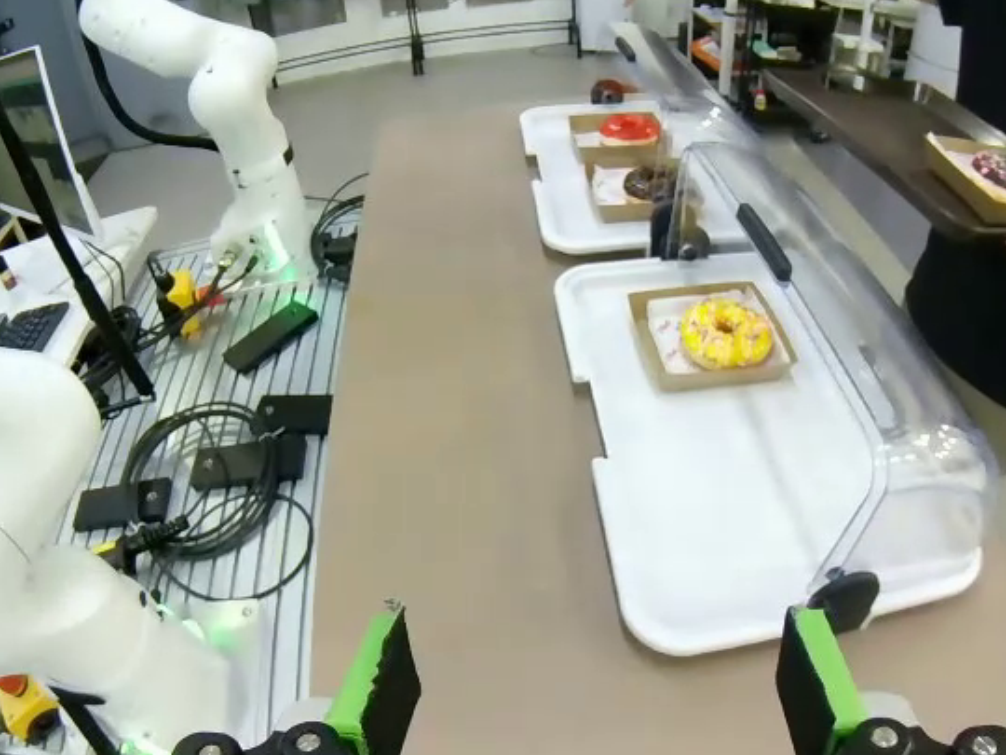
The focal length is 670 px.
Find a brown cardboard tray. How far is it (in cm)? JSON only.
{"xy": [768, 371], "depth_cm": 63.1}
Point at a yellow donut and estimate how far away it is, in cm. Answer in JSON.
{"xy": [723, 334], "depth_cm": 65.1}
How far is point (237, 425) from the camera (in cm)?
83.4
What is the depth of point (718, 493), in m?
0.558
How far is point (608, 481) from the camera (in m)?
0.547
